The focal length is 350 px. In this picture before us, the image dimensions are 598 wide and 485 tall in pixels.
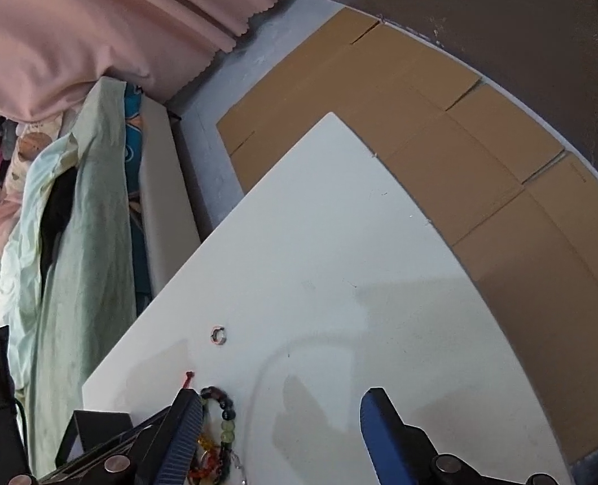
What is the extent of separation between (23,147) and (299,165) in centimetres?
179.0

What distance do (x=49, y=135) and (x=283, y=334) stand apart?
176.8 centimetres

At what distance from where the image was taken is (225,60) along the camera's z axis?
145.0 cm

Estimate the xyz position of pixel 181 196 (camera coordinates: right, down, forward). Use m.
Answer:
(-0.335, -0.143, 0.970)

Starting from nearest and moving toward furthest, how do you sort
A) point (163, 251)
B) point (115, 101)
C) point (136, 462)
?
1. point (136, 462)
2. point (163, 251)
3. point (115, 101)

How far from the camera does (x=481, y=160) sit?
1.952 feet

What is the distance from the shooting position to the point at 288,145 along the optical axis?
3.135ft

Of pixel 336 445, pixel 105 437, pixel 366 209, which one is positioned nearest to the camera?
pixel 336 445

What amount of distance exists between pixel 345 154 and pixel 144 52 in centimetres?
142.3

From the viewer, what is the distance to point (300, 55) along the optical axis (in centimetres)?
109.1

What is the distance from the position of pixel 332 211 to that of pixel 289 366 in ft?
0.300

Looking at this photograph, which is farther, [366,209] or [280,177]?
[280,177]

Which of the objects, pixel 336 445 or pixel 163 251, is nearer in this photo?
pixel 336 445

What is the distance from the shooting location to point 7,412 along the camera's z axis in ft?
0.323

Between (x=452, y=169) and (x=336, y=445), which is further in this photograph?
(x=452, y=169)

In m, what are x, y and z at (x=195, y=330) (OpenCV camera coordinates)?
(-0.078, 0.065, 0.247)

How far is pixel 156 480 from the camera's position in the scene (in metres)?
0.058

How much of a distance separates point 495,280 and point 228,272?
465 millimetres

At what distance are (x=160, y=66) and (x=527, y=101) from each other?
4.474 ft

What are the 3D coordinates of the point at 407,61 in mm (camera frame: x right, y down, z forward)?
(281, -483, 788)

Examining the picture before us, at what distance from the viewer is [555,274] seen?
449mm

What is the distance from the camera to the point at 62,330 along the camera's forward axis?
0.493m

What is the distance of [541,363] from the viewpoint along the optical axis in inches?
16.46
